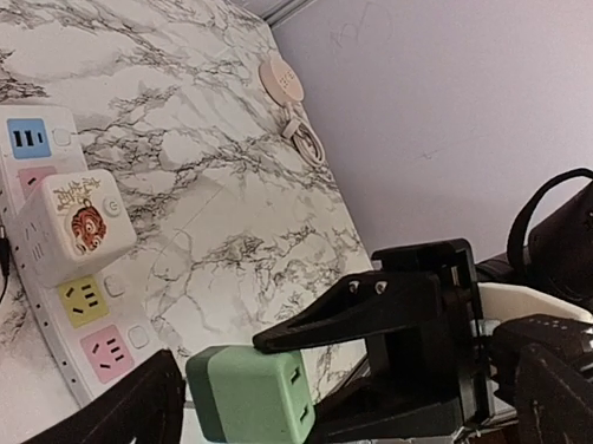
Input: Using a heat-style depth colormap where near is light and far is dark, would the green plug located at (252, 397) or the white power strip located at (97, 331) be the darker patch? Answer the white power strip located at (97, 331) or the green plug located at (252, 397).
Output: the white power strip
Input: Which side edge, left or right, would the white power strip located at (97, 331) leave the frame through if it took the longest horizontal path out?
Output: right
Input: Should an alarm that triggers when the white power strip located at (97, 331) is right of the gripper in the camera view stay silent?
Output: yes
